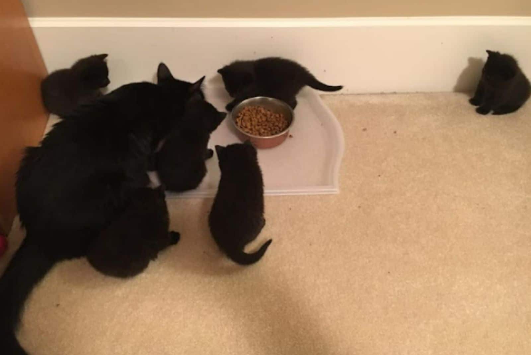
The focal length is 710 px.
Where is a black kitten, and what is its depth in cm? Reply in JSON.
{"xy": [238, 203], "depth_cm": 122.2}
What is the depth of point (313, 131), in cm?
150.2
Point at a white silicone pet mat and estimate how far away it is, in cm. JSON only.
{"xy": [285, 159], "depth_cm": 144.6}
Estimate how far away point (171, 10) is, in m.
1.424
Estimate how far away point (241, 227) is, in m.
1.221
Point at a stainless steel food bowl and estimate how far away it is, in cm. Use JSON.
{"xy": [271, 107], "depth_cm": 148.5}
